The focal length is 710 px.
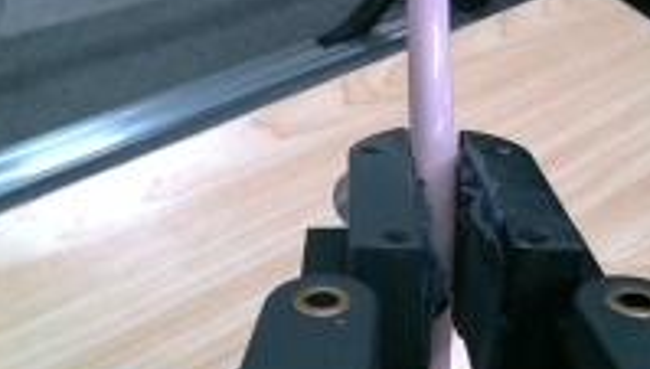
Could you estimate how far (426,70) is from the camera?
9.9cm

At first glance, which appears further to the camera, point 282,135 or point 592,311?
point 282,135

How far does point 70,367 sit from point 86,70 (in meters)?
1.184

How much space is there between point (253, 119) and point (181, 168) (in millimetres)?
49

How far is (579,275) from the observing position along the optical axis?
0.077 metres

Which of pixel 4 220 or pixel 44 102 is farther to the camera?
pixel 44 102

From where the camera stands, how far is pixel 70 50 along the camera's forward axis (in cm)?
140.5

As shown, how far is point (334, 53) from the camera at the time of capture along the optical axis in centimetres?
142.1

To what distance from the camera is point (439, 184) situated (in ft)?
0.326

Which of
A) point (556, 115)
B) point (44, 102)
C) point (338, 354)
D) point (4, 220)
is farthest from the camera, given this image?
point (44, 102)

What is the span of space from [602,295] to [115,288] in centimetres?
26.0

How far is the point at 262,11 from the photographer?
5.058 ft

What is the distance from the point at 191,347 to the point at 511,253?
0.230m

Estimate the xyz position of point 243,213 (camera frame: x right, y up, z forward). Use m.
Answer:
(-0.038, -0.014, 0.335)

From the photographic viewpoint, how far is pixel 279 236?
0.328m

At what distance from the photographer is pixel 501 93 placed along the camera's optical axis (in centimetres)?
40.9

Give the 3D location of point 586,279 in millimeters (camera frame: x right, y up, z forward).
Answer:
(29, -11, 77)

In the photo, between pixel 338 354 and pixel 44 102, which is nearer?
pixel 338 354

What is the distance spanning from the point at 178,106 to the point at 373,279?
1.243m

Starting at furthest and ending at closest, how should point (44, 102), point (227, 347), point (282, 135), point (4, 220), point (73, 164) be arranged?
point (44, 102) → point (73, 164) → point (282, 135) → point (4, 220) → point (227, 347)

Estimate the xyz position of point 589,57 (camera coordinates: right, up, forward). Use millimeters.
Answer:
(167, 81, 439)

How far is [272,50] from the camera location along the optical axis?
145.4cm
